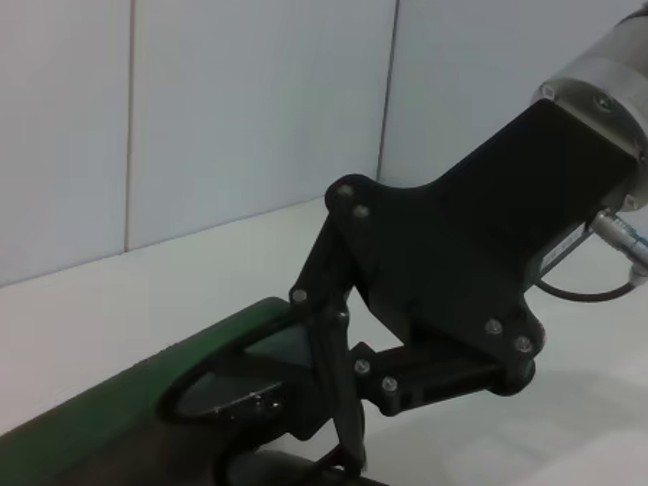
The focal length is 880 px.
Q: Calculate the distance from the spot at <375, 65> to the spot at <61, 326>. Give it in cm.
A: 50.0
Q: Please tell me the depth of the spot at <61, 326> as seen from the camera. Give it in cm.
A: 47.5
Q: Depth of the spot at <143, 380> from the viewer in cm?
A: 25.2
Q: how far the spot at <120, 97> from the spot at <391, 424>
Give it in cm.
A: 28.3
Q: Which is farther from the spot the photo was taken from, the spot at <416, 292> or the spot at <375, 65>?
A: spot at <375, 65>
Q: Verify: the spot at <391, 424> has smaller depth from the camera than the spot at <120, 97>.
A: Yes.
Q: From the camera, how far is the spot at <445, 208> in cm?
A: 28.3
